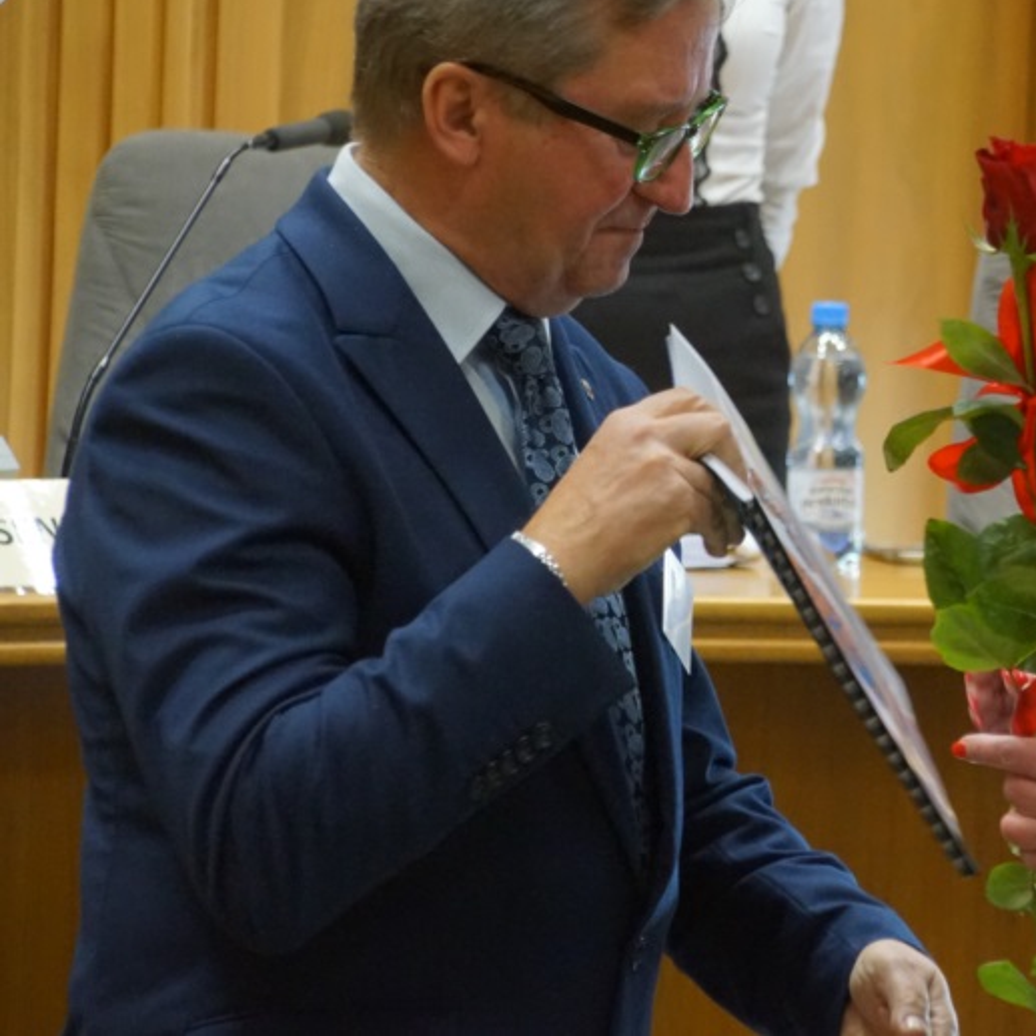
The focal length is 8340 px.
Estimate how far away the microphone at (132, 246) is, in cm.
712.0
